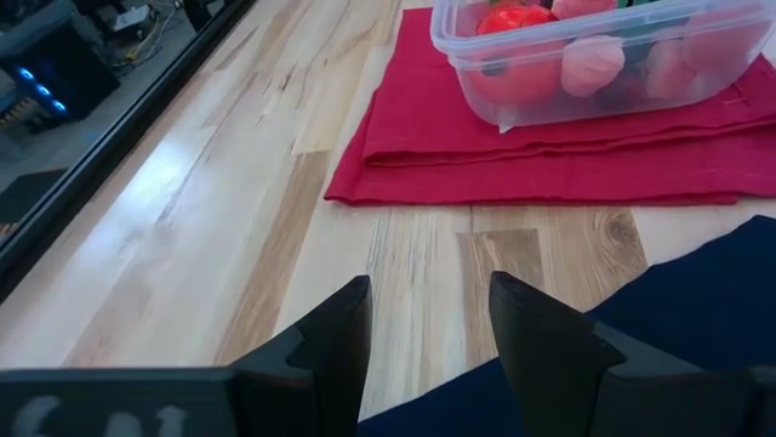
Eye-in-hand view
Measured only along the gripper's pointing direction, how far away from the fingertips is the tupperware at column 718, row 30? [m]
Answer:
The approach-axis offset between the TCP and the tupperware at column 718, row 30 is 0.095 m.
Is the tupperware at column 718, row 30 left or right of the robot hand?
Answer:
The tupperware at column 718, row 30 lies to the gripper's right.
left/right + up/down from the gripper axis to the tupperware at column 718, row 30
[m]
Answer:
In gripper coordinates, pointing the fingers straight at the tupperware at column 718, row 30 calls for a shift of 0.134 m right and 0.076 m up.
